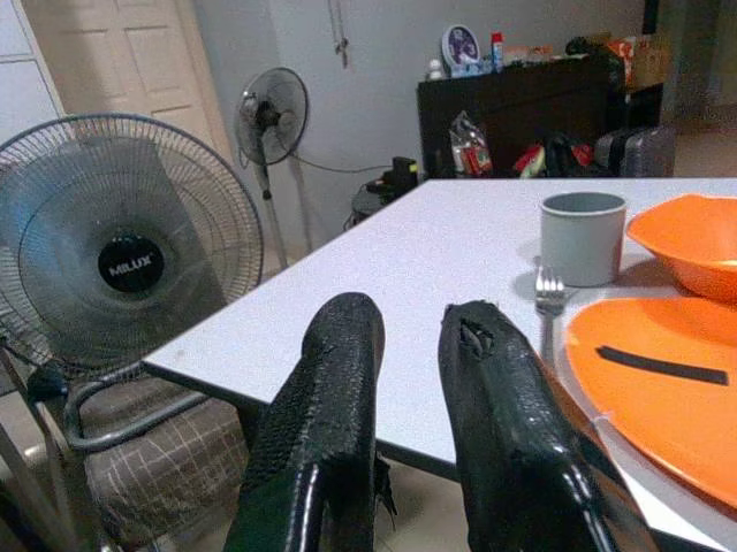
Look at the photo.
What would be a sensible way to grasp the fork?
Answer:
Grip it by its handle
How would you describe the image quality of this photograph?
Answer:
Somewhat grainy and soft
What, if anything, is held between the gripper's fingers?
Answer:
Nothing
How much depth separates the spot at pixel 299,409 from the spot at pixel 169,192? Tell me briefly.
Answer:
The spot at pixel 169,192 sits 0.691 m further back.
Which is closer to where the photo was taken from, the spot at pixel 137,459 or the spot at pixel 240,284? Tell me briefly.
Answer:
The closer one is the spot at pixel 137,459.
